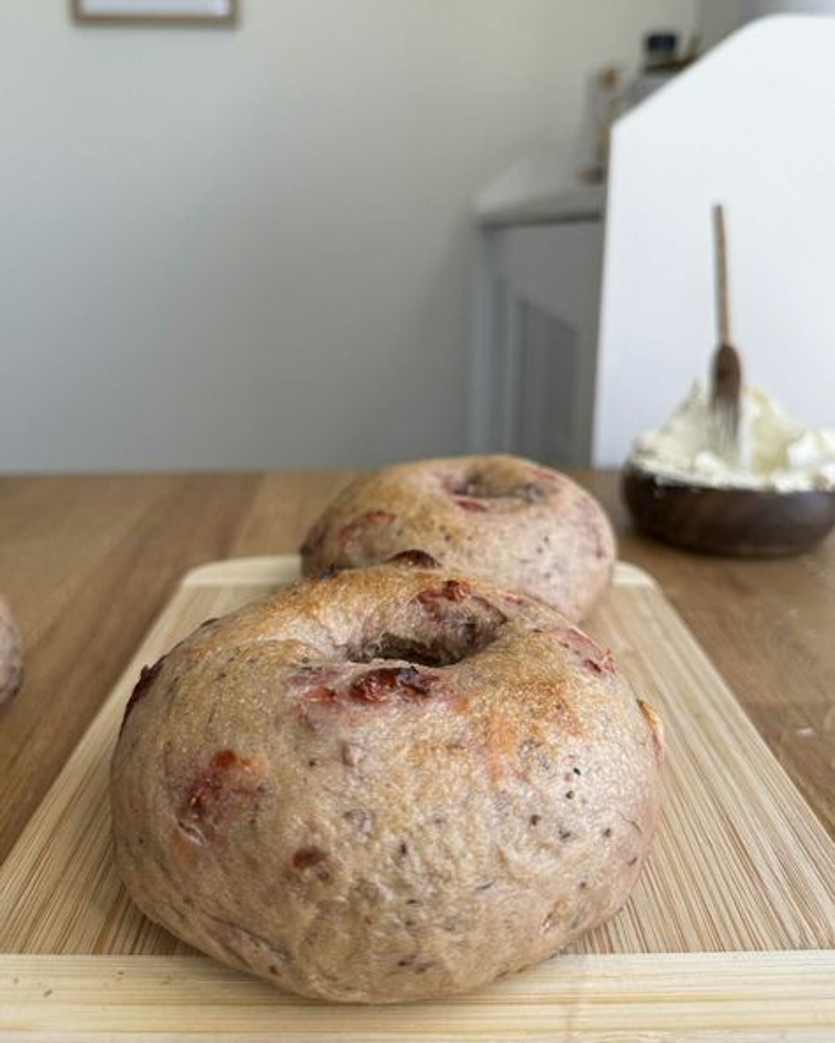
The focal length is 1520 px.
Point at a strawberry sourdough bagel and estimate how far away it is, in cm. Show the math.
Location: (383, 784)
Endpoints: (113, 800), (657, 769)
Size in the image = √((657 - 113)² + (800 - 769)²) = 545 px
True size ≈ 10.8 cm
Depth = focal length · true size / size in the image = 1520 · 10.8 / 545 = 30.1 cm
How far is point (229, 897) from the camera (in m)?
0.296
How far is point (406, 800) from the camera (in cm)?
29.4
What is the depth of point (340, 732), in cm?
29.8
